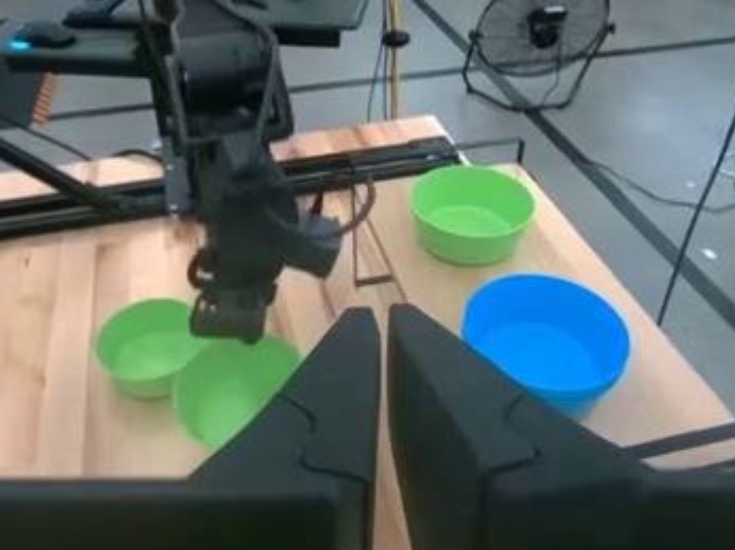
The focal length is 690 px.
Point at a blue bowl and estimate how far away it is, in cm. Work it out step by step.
Position in the image: (547, 330)
Opposite edges: (482, 288), (617, 378)
Size in the image = sqrt((617 - 482)^2 + (378 - 288)^2) = 162 px
Physical size ≈ 11.8 cm
Depth = focal length * physical size / size in the image = 690 * 11.8 / 162 = 50.3 cm
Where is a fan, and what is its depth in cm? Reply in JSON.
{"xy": [542, 30], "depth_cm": 283.4}
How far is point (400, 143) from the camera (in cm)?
110.5
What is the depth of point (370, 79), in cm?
316.8
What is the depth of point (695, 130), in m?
2.723
